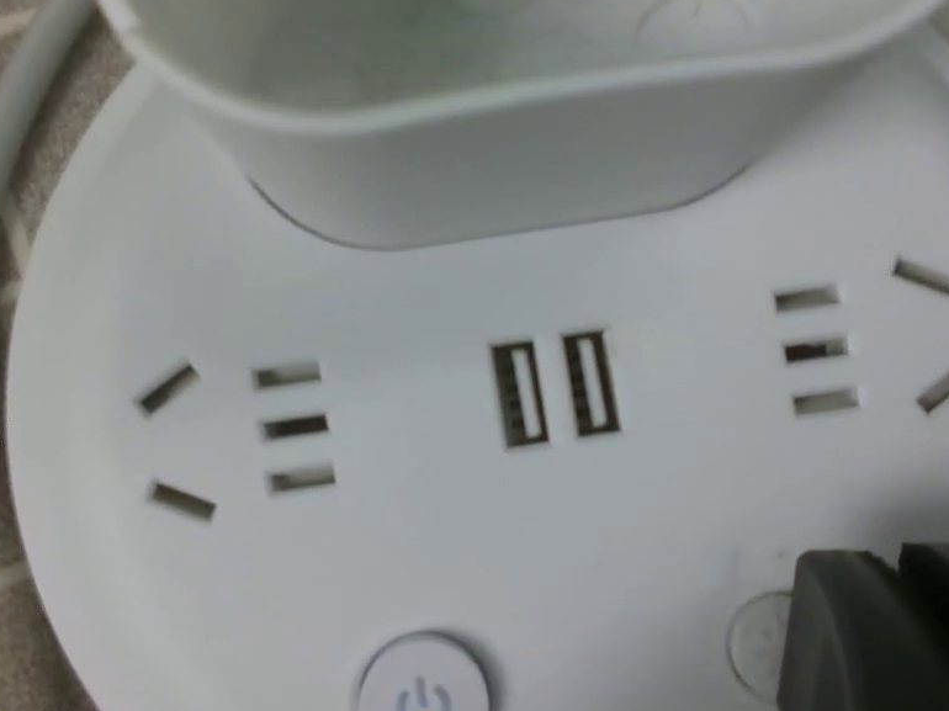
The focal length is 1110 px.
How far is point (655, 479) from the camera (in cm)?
13.2
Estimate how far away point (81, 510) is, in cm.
13.2
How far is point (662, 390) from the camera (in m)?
0.133
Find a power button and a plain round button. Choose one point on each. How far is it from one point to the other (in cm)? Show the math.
Power button: at (422, 704), depth ~ 12.8 cm
Plain round button: at (758, 641), depth ~ 12.9 cm
Difference in the image plane ~ 4.0 cm
Depth difference = 12.9 - 12.8 = 0.1 cm
Straight-line distance = sqrt(difference in the image plane**2 + depth difference**2) = sqrt(4.0**2 + 0.1**2) = 4.0 cm
